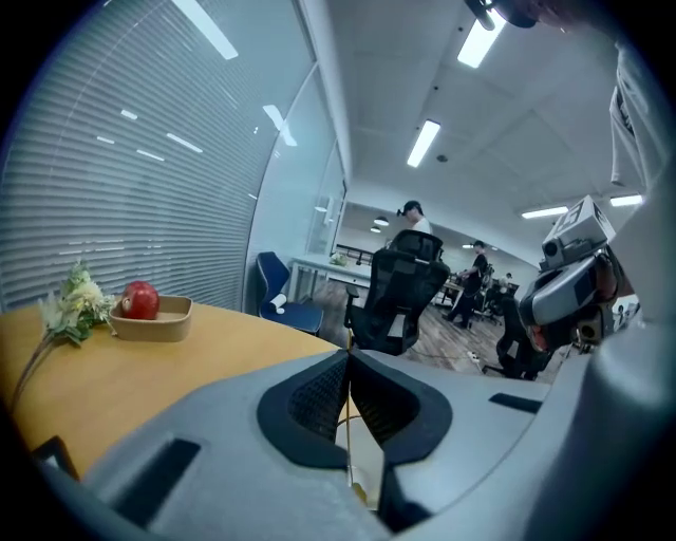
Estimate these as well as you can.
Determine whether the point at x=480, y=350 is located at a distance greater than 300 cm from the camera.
no
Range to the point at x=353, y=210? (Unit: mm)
4224 mm
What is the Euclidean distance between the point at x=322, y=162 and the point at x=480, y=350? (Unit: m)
3.32 m
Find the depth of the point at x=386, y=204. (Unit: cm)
378 cm
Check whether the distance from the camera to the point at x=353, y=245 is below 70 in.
no
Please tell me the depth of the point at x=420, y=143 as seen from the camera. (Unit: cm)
188 cm
